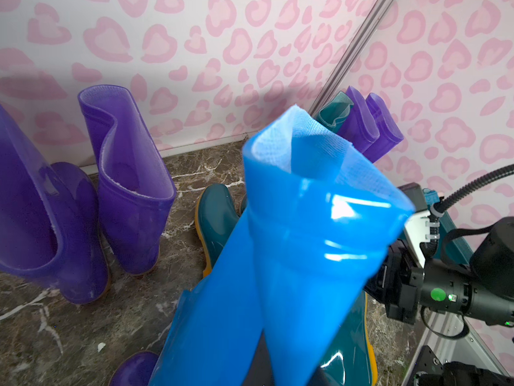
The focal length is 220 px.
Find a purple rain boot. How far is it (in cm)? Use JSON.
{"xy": [132, 194], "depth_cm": 20.0}
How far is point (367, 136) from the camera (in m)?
0.48
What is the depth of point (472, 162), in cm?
59.7
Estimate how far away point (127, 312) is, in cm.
36.5
